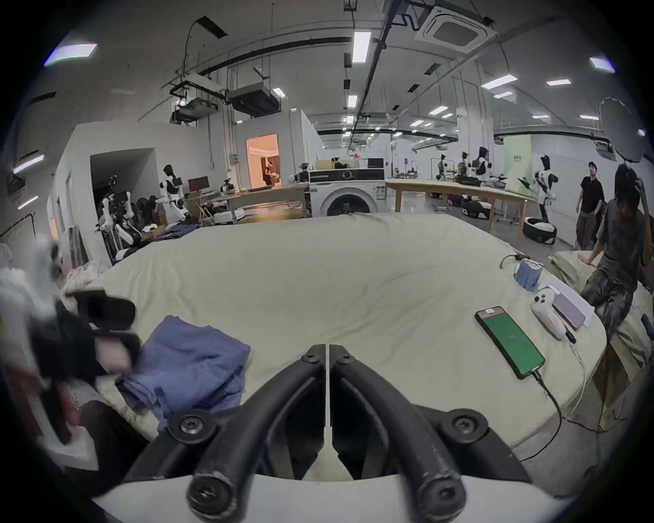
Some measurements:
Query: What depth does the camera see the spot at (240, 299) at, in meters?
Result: Depth: 0.400 m.
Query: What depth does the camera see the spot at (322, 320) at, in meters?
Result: Depth: 0.334 m.
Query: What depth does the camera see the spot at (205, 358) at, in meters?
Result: Depth: 0.206 m.
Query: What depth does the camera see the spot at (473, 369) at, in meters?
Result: Depth: 0.199 m.
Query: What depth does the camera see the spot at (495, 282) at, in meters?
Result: Depth: 0.374 m.
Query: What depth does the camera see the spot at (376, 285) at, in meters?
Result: Depth: 0.421 m.
